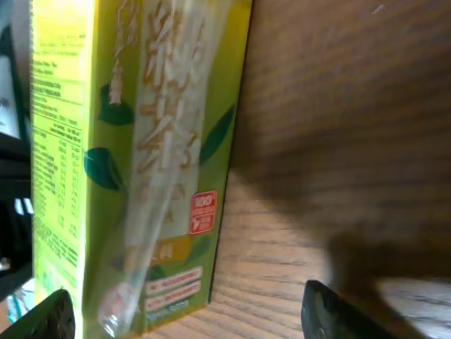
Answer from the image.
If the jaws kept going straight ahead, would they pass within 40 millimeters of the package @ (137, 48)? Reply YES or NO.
NO.

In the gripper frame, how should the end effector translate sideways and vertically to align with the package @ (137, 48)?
To center the package @ (137, 48) on the tool axis, the gripper moves 0.4 inches left and 2.6 inches up.

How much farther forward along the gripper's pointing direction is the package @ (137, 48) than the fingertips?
For the fingertips to be even with the package @ (137, 48), the arm must advance 0.8 inches.

